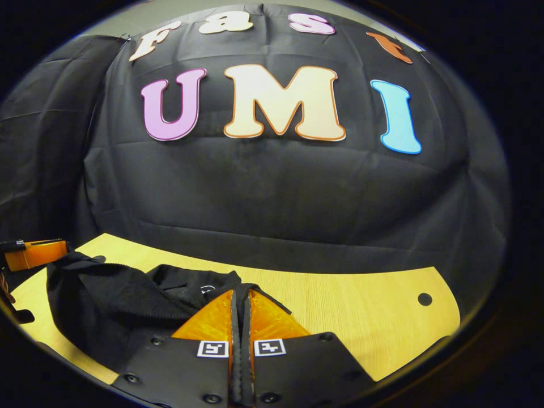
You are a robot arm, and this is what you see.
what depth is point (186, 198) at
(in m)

around 0.579 metres

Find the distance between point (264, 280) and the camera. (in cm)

around 34.7 centimetres

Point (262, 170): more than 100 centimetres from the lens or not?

no

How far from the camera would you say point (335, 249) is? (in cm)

around 59.4 centimetres

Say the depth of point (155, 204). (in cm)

around 59.0 centimetres

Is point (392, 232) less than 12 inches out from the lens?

no

